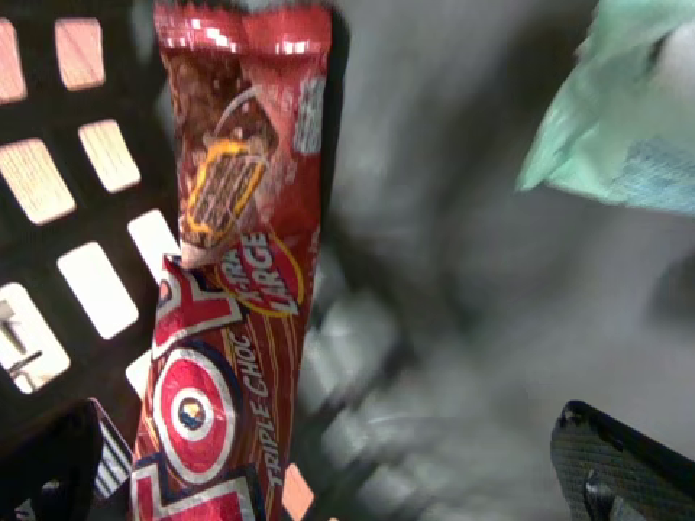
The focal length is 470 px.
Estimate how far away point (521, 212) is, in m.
0.12
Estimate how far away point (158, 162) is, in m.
0.14
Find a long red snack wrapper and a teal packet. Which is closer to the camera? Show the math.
Long red snack wrapper: pixel (245, 60), depth ≈ 12.1 cm
Teal packet: pixel (660, 136), depth ≈ 7.8 cm
Comparison: 7.8 < 12.1
Answer: teal packet
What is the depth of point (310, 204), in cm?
13.6
